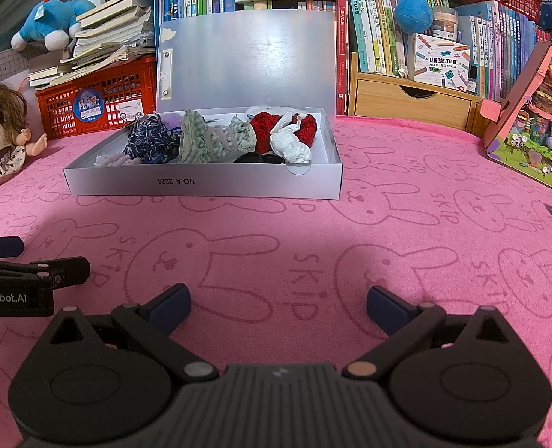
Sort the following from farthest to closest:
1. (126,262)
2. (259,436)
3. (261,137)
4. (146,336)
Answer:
1. (261,137)
2. (126,262)
3. (146,336)
4. (259,436)

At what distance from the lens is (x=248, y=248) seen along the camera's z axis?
19.3cm

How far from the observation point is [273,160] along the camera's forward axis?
281mm

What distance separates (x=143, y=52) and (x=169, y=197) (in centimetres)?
34.7

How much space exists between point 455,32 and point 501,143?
234 mm

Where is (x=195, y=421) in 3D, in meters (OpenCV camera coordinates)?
(-0.014, 0.035, 0.038)

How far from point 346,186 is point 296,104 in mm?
238

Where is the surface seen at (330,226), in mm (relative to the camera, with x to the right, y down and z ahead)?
(42, 2, 214)

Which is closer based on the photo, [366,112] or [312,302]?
[312,302]

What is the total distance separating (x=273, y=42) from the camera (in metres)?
0.405

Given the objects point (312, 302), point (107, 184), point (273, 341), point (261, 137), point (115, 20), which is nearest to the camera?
point (273, 341)

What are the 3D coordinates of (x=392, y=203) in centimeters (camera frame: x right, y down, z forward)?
(10.7, -1.9, 24.2)

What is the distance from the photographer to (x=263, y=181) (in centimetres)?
23.6

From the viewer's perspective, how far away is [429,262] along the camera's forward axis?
179mm

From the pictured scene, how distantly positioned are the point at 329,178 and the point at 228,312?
0.140 metres

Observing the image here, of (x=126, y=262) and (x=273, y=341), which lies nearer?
(x=273, y=341)

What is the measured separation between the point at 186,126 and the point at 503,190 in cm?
39.5

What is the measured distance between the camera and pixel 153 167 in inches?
9.21

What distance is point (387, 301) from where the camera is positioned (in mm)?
111

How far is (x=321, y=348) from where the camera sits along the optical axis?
0.130m

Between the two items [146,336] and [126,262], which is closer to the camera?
[146,336]

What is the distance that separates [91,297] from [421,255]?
23.3 centimetres

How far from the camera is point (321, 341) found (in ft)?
0.436
